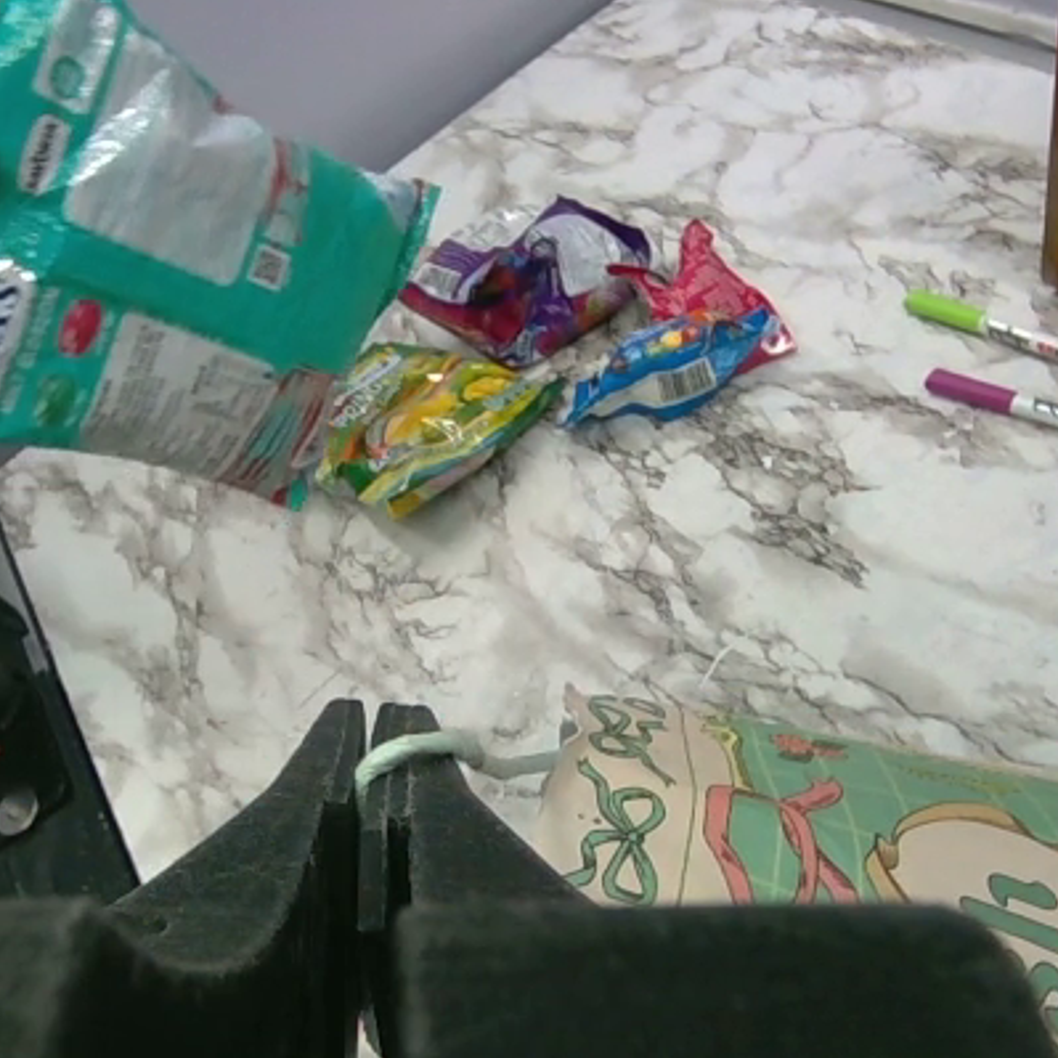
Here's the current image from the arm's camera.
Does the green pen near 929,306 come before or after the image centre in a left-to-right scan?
After

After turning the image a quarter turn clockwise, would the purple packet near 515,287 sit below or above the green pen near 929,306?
Above

